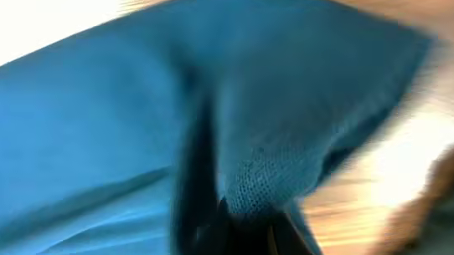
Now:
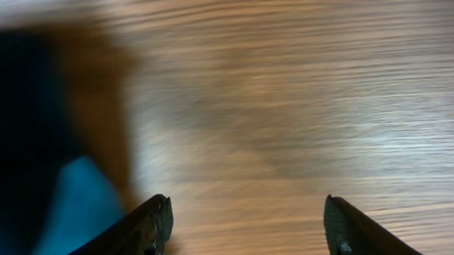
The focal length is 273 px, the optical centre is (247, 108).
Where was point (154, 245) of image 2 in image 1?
on the gripper
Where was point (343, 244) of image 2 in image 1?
on the gripper
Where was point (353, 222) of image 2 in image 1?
on the gripper
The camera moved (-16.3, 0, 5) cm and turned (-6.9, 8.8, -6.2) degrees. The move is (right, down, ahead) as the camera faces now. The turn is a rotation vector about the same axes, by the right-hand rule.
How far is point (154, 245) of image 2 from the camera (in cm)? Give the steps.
In image 1: it moves with the camera, so can't triangulate
Depth ≈ 8.1 cm
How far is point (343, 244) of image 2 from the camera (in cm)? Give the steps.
In image 1: it moves with the camera, so can't triangulate
Depth ≈ 7.8 cm
